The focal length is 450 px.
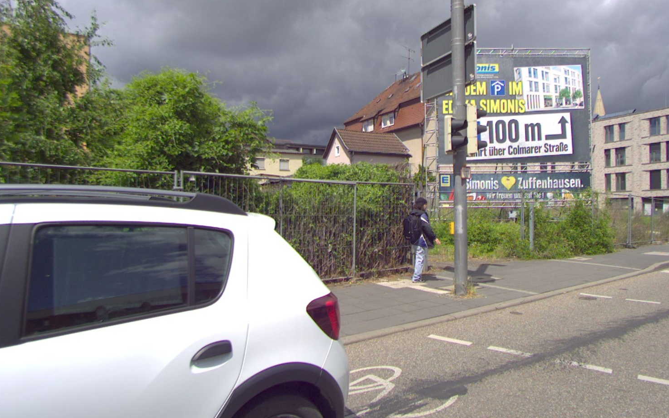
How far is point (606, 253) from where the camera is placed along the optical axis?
13.8m

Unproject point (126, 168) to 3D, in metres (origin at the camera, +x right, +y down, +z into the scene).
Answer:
(-2.97, -0.56, 6.50)

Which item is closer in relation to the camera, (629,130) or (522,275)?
(522,275)

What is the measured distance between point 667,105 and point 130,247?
69.9m

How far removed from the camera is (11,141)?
254 inches

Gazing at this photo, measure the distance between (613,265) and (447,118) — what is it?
7.08 meters

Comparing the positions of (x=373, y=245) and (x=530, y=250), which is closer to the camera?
(x=373, y=245)

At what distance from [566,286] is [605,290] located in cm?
64

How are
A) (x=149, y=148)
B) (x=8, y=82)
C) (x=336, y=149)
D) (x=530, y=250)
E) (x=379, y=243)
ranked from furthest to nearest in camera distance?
(x=336, y=149) > (x=530, y=250) > (x=379, y=243) > (x=149, y=148) > (x=8, y=82)

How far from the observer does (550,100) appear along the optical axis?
55.9 ft

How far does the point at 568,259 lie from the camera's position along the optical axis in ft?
41.1

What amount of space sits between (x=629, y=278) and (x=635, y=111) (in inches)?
2425

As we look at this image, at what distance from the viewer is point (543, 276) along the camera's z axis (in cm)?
956

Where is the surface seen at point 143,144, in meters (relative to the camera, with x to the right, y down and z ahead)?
(-3.08, -1.00, 7.35)

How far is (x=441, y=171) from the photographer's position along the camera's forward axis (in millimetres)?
37058

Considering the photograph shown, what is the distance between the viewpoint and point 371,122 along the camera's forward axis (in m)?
42.9

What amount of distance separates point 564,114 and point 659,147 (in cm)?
5157

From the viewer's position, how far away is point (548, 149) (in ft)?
55.9

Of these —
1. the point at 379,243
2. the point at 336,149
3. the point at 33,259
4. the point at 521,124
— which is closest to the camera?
the point at 33,259

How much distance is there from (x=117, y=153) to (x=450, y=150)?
6.03m

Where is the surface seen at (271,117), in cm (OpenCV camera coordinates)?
(-114, -159, 818)

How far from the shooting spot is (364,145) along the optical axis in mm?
29238

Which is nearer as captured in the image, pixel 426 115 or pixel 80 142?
pixel 80 142
